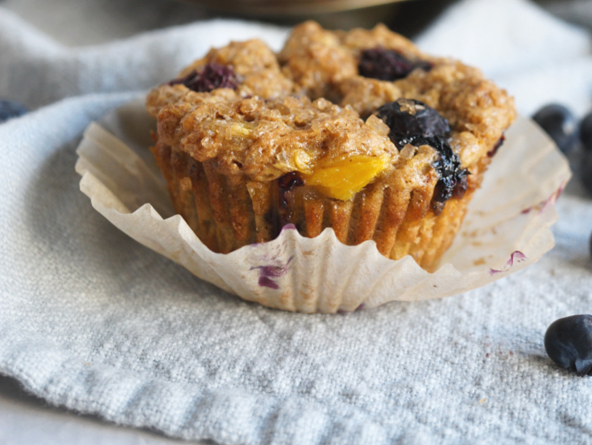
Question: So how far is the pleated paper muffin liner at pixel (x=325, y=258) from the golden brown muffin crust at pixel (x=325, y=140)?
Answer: 2.3 cm

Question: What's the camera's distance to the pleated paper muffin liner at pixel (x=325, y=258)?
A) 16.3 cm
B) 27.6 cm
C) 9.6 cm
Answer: B)

